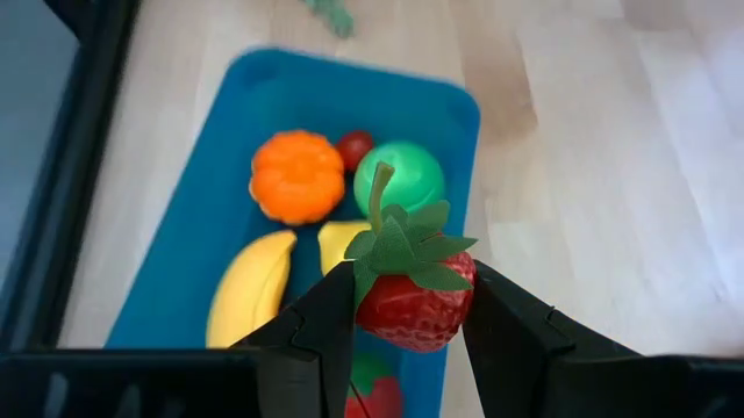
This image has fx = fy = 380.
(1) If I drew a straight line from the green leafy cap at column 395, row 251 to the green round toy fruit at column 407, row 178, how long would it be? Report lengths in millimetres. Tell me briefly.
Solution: Just about 105 mm.
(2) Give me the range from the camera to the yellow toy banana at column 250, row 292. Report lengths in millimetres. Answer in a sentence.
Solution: That's 178 mm.
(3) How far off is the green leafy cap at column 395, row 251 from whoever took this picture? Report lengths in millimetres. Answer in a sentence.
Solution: It's about 87 mm away.
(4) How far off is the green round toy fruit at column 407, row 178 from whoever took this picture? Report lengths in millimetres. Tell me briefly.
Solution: 188 mm or so.
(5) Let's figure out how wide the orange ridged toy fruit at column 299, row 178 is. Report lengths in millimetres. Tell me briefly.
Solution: 49 mm or so.
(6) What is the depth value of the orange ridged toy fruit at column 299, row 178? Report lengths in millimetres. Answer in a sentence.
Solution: It's roughly 195 mm from the lens.
